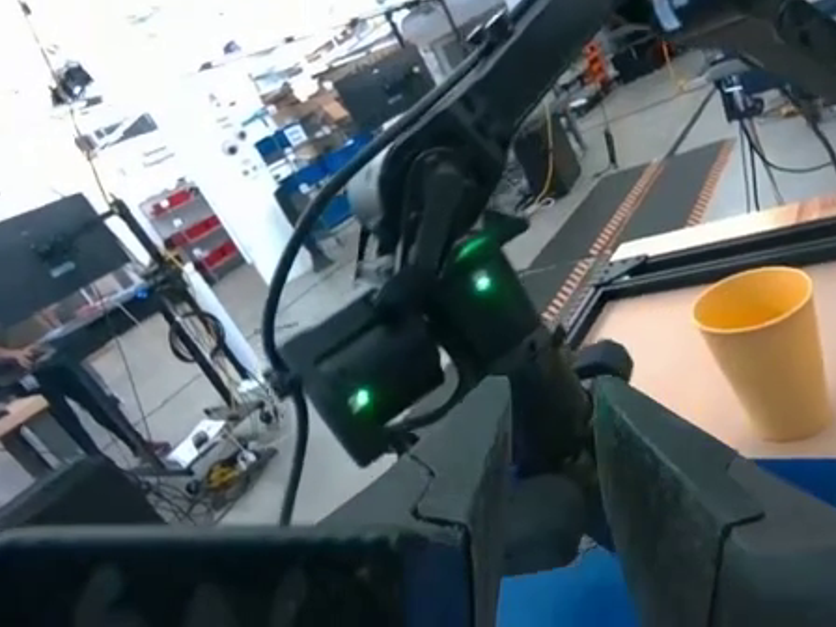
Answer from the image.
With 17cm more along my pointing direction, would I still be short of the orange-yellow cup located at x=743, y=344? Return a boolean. True
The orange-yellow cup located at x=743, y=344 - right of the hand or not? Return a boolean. True
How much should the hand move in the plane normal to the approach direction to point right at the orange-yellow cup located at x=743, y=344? Right 15.4cm and down 11.2cm
